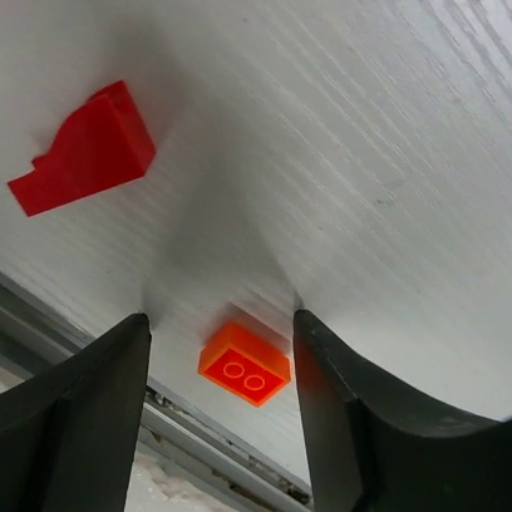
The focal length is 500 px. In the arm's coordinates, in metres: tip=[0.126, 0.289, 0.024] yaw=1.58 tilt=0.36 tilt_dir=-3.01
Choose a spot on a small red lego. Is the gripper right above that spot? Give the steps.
Small red lego: at (103, 148)
Spot straight below the gripper: (221, 318)
Error right in the image ≈ -0.022 m
Error up in the image ≈ 0.058 m
Image right, in the arm's axes = (cos(yaw), sin(yaw)) = (cos(1.58), sin(1.58)) = (-0.009, 1.000)
Image up, in the arm's axes = (-sin(yaw), cos(yaw)) = (-1.000, -0.009)
Move = error right * image right + error up * image up = -0.022 * (-0.009, 1.000) + 0.058 * (-1.000, -0.009) = (-0.058, -0.023) m
Target = tip + move = (0.126, 0.289) + (-0.058, -0.023) = (0.068, 0.266) m
Distance to move = sqrt((-0.058)^2 + (-0.023)^2) = 0.062 m
Lined up (within 0.02 m)? 0.062 >= 0.02, so no
